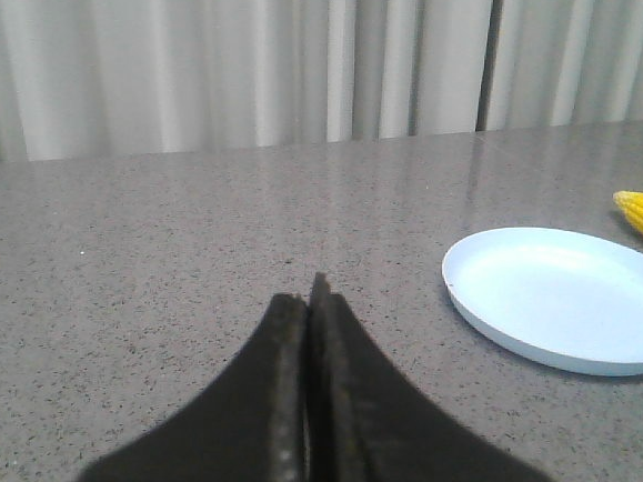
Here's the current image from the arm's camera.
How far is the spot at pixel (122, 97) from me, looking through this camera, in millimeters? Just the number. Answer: 728
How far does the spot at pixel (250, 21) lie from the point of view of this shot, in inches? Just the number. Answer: 27.9
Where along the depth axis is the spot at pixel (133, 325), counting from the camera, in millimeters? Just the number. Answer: 406
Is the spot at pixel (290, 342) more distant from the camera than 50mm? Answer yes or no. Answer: yes
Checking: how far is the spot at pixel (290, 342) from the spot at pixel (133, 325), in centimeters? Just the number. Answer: 34.0
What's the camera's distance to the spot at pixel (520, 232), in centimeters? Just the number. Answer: 50.5
